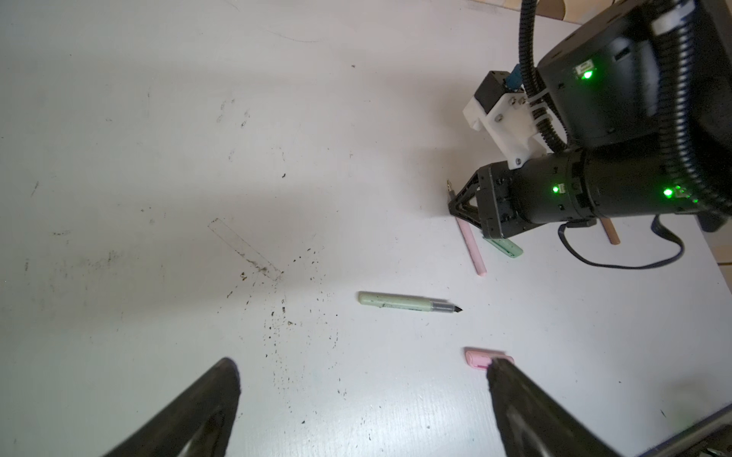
Need depth of the tan-brown pen @ 610,233 from the camera.
=> About 40.2 cm
Between the spot at 546,218 and the spot at 392,80, which is at greater depth?
=> The spot at 392,80
Any idea how far the tan-brown pen @ 610,233 is from the spot at 110,219?
=> About 64.3 cm
What's the distance to the spot at 425,19 from the camera position?
=> About 43.6 cm
Find the distance between the pink pen @ 471,250 and the camera.
=> About 32.7 cm
For the log: distance between the spot at 140,393 and the pink pen @ 471,250?
=> About 35.4 cm
